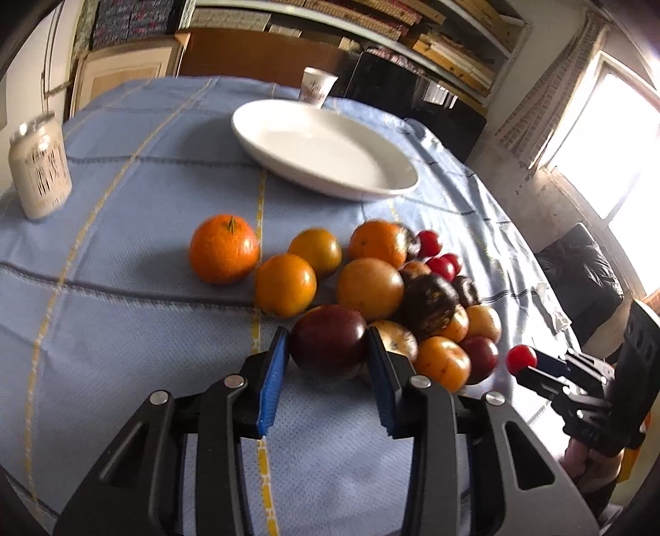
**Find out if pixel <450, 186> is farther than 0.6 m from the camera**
Nope

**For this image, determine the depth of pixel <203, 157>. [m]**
0.238 m

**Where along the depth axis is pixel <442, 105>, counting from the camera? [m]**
1.158 m

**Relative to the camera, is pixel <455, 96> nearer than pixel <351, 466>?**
Nope

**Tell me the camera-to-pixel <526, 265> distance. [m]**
0.369 m

